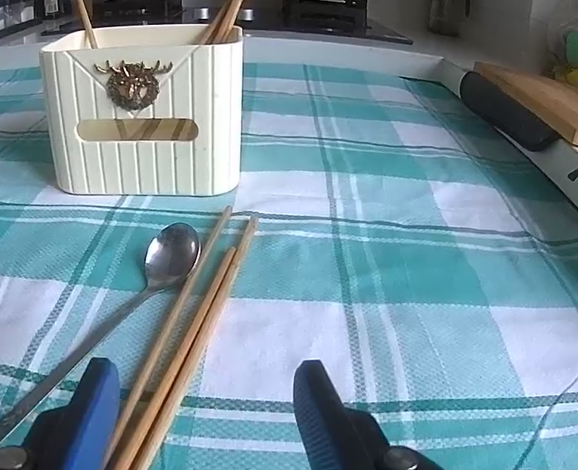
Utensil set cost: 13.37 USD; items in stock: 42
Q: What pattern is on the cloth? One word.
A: Plaid
Q: Depth comparison between the metal spoon near <137, 305> and point <551, 184>: which is farther?
A: Point <551, 184>
Q: Given the cream utensil holder near <146, 116> and point <418, 337>, return the one closer to the camera.
A: Point <418, 337>
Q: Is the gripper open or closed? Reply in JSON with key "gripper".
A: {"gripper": "open"}
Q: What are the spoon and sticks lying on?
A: They are lying on a tablecloth.
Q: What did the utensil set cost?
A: 13.37 USD
